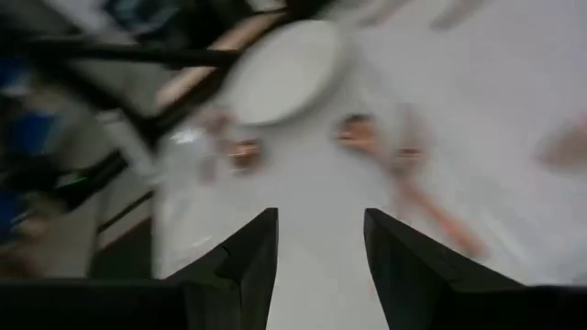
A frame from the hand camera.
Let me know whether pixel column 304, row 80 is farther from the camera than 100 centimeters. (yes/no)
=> no
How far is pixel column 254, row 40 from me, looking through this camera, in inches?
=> Close to 21.7 inches.
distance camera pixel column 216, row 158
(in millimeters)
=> Somewhere near 452 millimeters.
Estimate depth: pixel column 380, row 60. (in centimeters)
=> Maybe 37.3 centimeters.
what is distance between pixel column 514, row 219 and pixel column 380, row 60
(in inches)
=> Approximately 9.4 inches.
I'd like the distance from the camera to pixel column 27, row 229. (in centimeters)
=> Approximately 264.9 centimeters.
